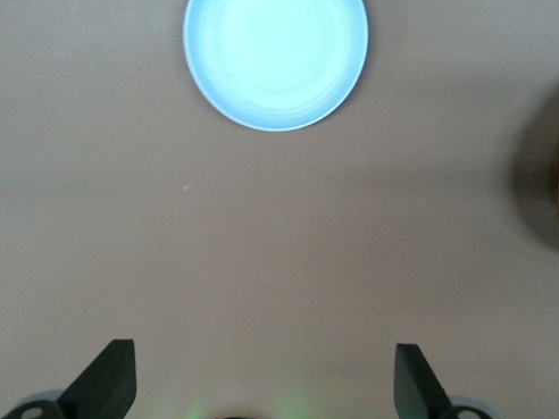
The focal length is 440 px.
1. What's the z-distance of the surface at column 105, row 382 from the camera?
12.8 cm
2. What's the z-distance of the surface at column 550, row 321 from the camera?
60.5 cm
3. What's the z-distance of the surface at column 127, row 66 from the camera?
51.7 cm
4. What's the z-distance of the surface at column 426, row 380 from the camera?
12.3 cm
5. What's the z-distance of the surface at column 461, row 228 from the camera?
56.4 cm
